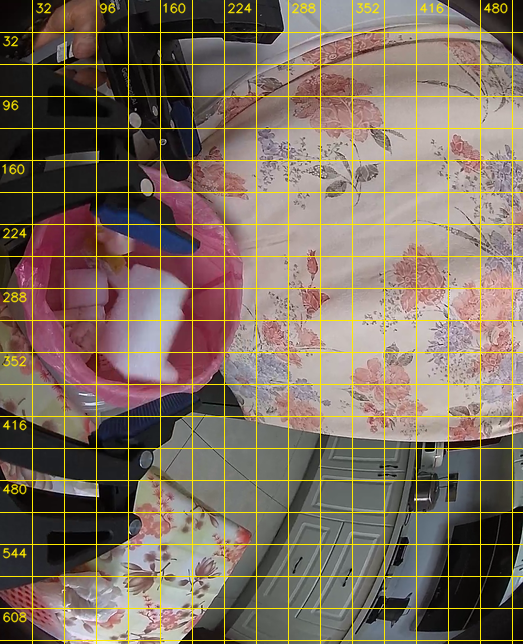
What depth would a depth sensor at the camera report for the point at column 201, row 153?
The camera is 26.0 cm from the point at column 201, row 153.
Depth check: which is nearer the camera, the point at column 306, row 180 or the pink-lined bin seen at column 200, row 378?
The pink-lined bin seen at column 200, row 378 is nearer the lens.
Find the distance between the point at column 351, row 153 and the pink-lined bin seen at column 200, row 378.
Just about 29.6 cm.
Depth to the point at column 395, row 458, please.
It's about 128.7 cm away.
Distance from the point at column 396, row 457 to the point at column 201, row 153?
Around 181.4 cm, point to point.
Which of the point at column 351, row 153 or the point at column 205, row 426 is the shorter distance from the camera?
The point at column 351, row 153 is closer to the camera.
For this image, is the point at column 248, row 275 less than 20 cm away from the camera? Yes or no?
No.
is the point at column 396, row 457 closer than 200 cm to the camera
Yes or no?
Yes.
